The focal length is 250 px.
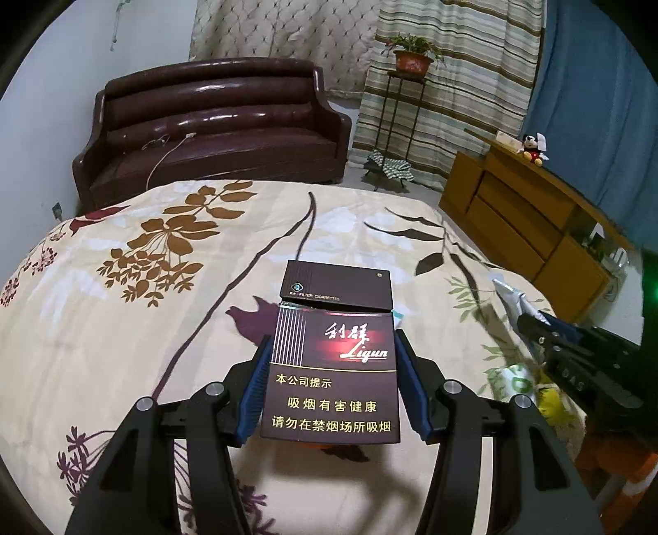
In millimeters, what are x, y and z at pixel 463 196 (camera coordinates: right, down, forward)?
(915, -565, 1536)

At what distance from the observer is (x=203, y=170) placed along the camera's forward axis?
1229 mm

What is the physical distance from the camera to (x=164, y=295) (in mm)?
187

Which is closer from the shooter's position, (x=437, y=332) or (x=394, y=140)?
(x=437, y=332)

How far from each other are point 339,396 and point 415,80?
2.044 metres

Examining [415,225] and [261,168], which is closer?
[415,225]

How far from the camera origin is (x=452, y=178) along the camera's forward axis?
1612 mm

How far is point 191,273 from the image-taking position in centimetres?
21.0

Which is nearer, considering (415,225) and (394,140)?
(415,225)

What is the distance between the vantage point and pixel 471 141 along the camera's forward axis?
5.354 feet

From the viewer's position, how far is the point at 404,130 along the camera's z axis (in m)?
1.743

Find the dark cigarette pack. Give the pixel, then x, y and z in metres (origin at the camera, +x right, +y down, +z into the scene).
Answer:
(333, 362), at (0.000, 0.036, 0.101)

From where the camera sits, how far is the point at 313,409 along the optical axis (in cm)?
8.8

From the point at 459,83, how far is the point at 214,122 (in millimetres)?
1915

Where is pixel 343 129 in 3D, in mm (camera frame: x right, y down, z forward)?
(70, -1008, 1513)

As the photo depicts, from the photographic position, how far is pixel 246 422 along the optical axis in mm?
67

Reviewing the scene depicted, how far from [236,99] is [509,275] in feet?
6.751

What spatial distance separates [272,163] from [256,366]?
62.38 inches
